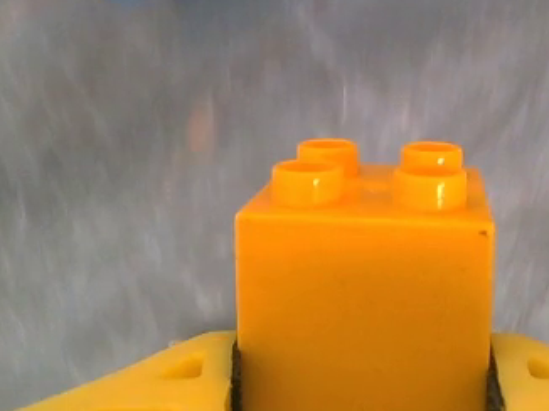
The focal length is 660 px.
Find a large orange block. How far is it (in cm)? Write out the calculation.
Position in the image: (366, 263)
Endpoints: (238, 319), (489, 328)
Size in the image = sqrt((489 - 238)^2 + (328 - 319)^2) = 251 px
Actual size: about 3.2 cm
Depth = focal length * actual size / size in the image = 660 * 3.2 / 251 = 8.4 cm
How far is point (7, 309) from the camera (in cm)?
26.8
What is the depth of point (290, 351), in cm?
8.5
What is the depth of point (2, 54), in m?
0.288
